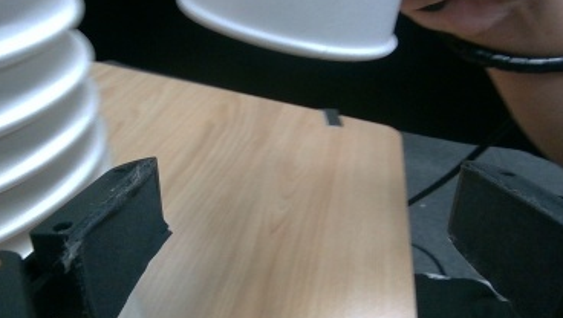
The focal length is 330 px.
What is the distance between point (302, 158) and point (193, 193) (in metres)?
0.136

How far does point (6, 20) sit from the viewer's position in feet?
0.223

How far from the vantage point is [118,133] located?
0.393 metres

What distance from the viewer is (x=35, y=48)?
2.84 inches

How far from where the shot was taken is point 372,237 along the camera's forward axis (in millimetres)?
316

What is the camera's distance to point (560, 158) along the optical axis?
313 mm

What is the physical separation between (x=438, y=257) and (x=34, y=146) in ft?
4.602

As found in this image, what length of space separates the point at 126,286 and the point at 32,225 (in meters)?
0.027

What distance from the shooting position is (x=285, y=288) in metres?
0.263

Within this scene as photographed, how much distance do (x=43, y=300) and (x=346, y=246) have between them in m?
0.269

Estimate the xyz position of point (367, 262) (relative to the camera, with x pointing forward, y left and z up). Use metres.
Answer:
(0.293, -0.076, -0.091)

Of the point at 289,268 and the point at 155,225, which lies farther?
the point at 289,268

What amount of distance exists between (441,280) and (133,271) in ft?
1.026

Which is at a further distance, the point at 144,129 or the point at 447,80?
the point at 447,80

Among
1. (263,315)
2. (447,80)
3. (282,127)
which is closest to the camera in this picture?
(263,315)

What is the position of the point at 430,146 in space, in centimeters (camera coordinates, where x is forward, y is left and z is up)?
(160.3, -71.5, 6.2)

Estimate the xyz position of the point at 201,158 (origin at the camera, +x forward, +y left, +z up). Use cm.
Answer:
(37.5, 9.1, 0.1)

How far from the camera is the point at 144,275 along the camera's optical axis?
0.836 ft

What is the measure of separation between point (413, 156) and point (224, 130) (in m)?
1.294

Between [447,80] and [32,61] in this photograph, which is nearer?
[32,61]

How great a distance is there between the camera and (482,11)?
0.679 ft

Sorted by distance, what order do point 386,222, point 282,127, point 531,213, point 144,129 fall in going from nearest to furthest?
point 531,213 → point 386,222 → point 144,129 → point 282,127

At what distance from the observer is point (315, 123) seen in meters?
0.467
